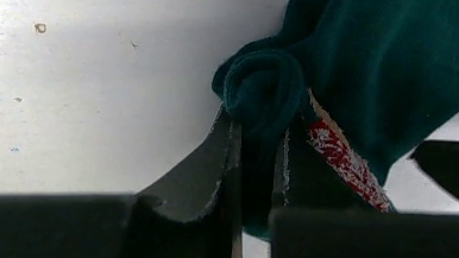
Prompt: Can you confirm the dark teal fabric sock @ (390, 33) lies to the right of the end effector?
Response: Yes.

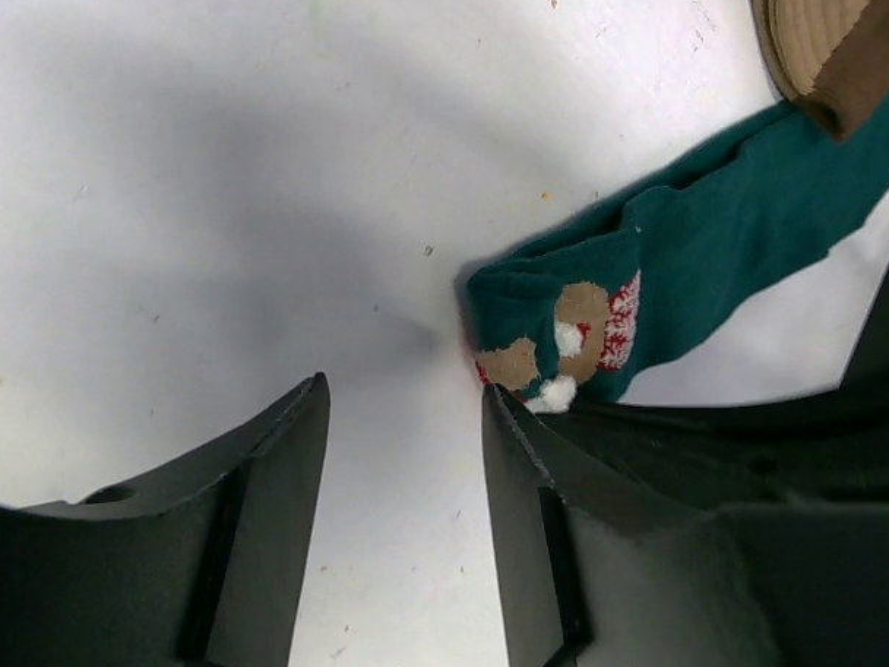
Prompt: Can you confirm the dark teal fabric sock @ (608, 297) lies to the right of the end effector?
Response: Yes.

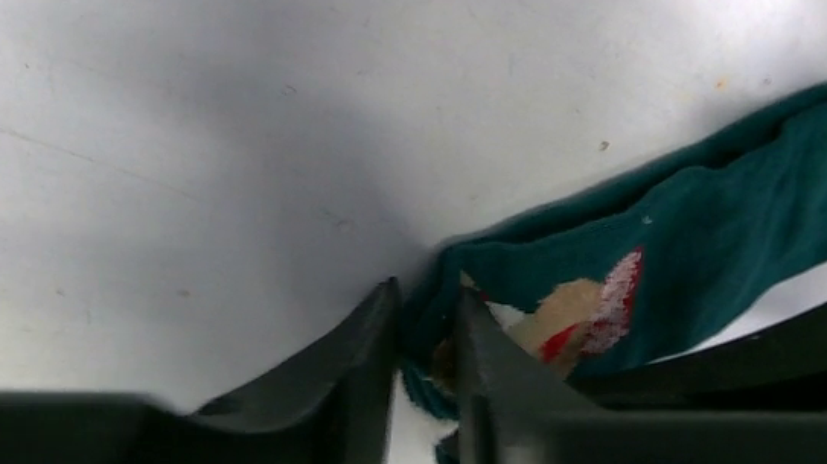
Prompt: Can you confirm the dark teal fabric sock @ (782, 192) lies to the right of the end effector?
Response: Yes.

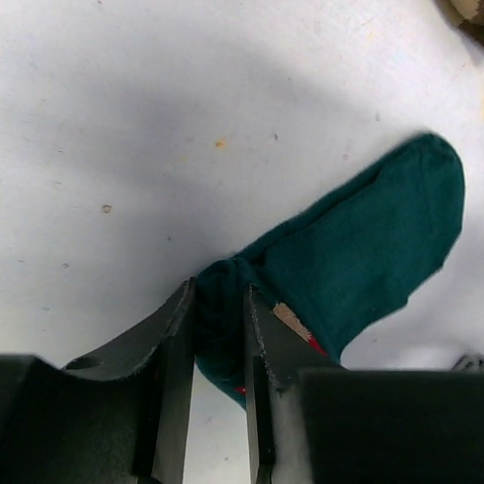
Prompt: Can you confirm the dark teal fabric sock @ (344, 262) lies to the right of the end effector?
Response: Yes.

